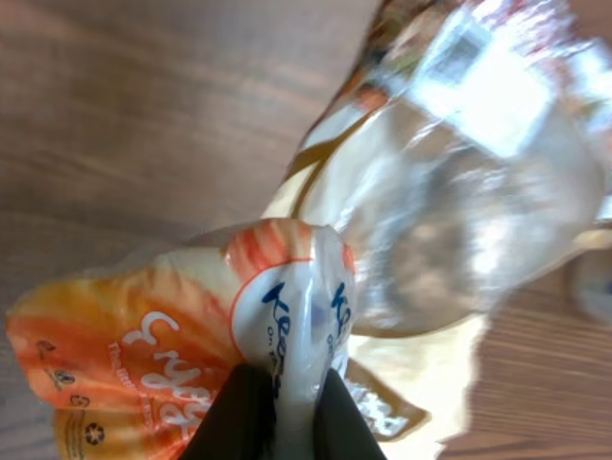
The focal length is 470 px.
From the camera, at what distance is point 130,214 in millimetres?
192

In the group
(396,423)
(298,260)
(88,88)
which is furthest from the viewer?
(396,423)

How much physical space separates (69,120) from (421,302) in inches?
6.22

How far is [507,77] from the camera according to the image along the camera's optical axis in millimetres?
181

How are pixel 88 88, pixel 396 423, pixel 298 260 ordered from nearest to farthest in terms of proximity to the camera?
pixel 298 260 < pixel 88 88 < pixel 396 423

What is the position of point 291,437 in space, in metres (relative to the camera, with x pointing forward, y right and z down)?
(0.074, -0.002, 0.033)

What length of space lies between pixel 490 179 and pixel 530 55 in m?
0.051

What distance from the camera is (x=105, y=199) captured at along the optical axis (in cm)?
18.8

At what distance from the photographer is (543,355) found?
0.268 meters

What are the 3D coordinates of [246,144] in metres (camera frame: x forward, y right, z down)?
(0.196, -0.025, -0.036)

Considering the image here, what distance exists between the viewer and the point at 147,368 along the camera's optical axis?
8.8 cm

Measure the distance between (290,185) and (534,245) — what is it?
0.107 m

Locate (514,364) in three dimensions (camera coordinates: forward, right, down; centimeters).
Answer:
(26.5, 11.6, 7.4)

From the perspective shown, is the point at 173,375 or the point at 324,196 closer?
the point at 173,375

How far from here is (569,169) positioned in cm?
19.1

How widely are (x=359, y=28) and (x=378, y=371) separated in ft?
0.473

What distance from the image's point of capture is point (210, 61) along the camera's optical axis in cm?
18.3

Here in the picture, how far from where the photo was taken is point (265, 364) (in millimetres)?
80

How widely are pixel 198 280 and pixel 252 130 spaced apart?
123mm

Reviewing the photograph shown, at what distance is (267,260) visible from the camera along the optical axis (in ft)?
0.264

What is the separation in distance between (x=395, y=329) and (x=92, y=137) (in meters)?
0.145

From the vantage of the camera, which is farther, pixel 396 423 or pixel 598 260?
pixel 598 260

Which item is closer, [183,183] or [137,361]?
[137,361]
